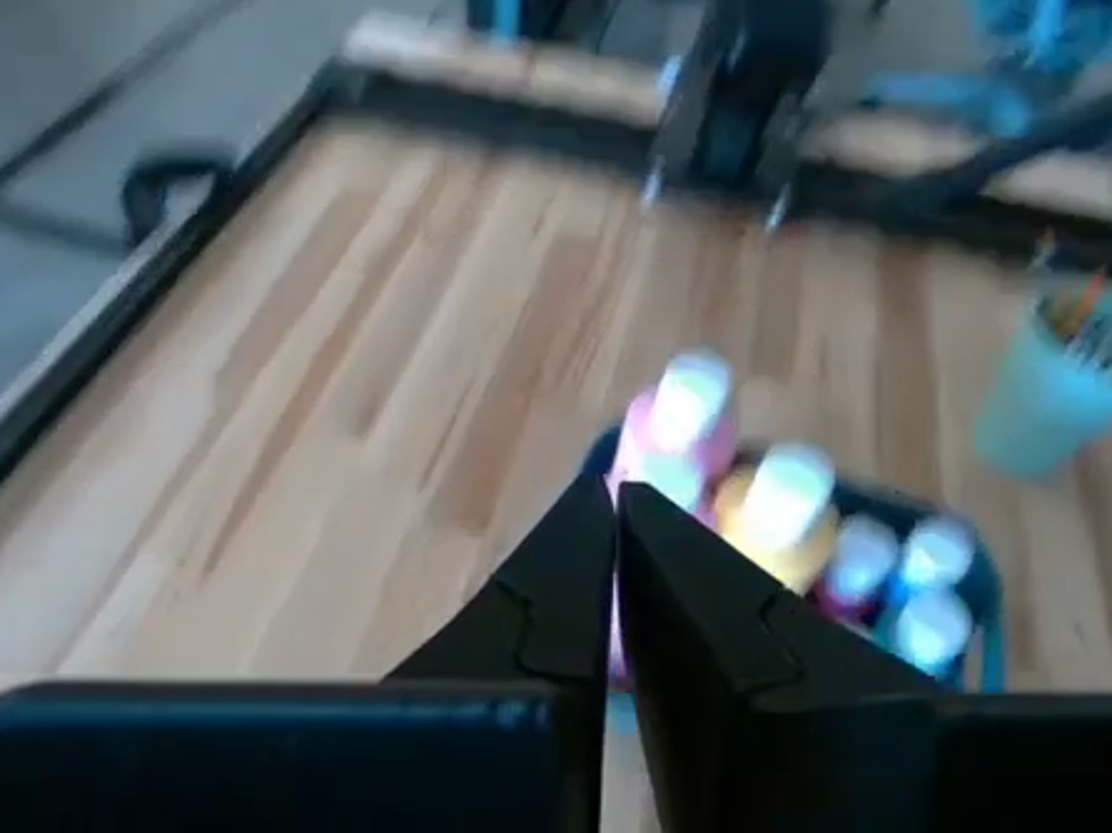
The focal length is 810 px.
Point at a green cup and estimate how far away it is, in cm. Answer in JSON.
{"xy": [1070, 385], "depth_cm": 44.5}
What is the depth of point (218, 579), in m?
0.43
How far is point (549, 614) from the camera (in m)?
0.07
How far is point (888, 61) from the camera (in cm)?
261.7
